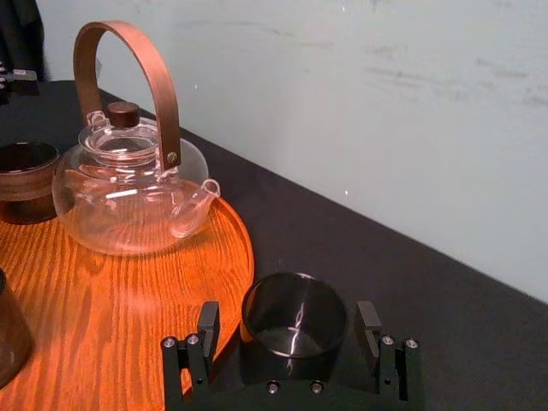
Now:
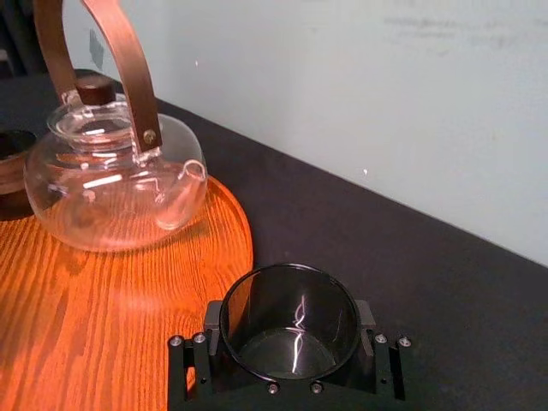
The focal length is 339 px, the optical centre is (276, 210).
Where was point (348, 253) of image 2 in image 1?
[333, 263]
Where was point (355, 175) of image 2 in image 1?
[337, 196]
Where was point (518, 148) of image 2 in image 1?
[471, 180]
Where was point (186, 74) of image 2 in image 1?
[184, 96]
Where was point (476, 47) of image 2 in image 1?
[439, 98]
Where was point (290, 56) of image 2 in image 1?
[285, 90]
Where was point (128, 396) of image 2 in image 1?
[154, 375]
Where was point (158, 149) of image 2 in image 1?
[176, 168]
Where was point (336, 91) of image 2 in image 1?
[324, 122]
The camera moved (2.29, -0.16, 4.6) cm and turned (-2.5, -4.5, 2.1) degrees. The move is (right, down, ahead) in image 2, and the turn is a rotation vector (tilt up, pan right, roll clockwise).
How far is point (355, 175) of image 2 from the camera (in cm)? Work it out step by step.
Same point in image 1: (337, 196)
Lens distortion: small
With the camera's turn undone = (337, 196) rotated by (2.5, 4.5, -2.1) degrees = (364, 178)
Shift in x = 364 - 355 = 9 px, too small to triangulate
Depth by eye ~ 38.8 cm
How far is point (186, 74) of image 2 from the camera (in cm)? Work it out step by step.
Same point in image 1: (184, 96)
Lens distortion: small
With the camera's turn undone = (184, 96) rotated by (2.5, 4.5, -2.1) degrees = (207, 85)
Shift in x = 207 - 186 = 21 px
Pixels from centre = 207 - 276 = -69 px
Depth = (focal length * move right - pixels from centre * move ahead) / shift = (339 * 2.29 - (-69) * 4.6) / 21 = (776.31 - (-317.4)) / 21 = 1093.71 / 21 = 52.1 cm
